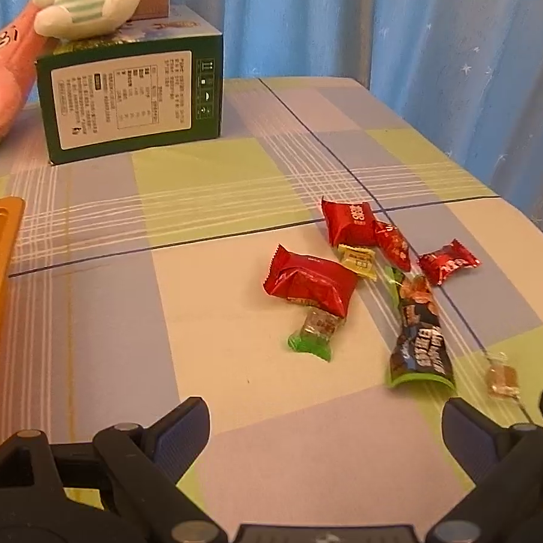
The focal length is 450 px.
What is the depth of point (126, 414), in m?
0.249
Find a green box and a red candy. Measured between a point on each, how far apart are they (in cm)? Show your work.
Green box: at (143, 85), depth ≈ 41.3 cm
Red candy: at (303, 280), depth ≈ 31.8 cm
Difference across the image ≈ 27.9 cm
Depth difference = 41.3 − 31.8 = 9.5 cm
Straight-line distance = √(difference across the image² + depth difference²) = √(27.9² + 9.5²) = 29.5 cm
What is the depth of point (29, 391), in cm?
24.3
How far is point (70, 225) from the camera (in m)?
0.357
